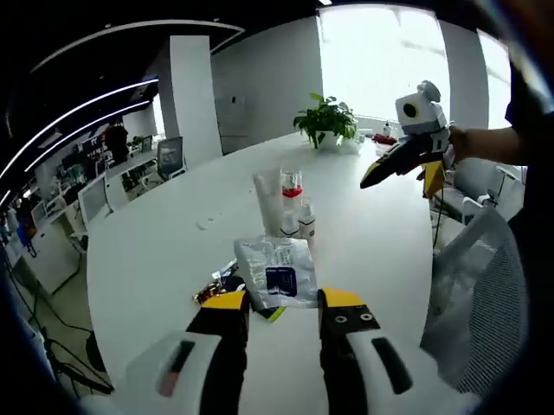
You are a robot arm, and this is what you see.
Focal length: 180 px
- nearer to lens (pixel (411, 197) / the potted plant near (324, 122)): pixel (411, 197)
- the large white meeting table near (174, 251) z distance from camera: 17 inches
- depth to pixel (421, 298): 9 inches
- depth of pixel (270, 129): 116 inches
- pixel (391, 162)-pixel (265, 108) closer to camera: pixel (391, 162)
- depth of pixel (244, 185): 28 inches
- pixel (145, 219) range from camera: 23 inches
